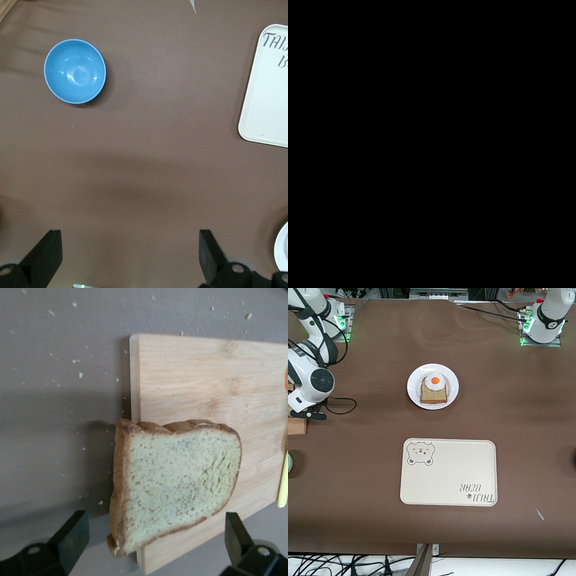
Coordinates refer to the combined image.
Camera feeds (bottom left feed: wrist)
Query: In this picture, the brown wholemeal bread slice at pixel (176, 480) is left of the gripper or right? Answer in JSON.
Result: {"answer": "right"}
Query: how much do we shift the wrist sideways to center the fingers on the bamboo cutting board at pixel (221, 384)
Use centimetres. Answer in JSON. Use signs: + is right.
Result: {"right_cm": 5.8}
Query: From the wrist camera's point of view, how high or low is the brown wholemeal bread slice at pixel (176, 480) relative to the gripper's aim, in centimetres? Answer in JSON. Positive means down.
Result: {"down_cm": -1.2}
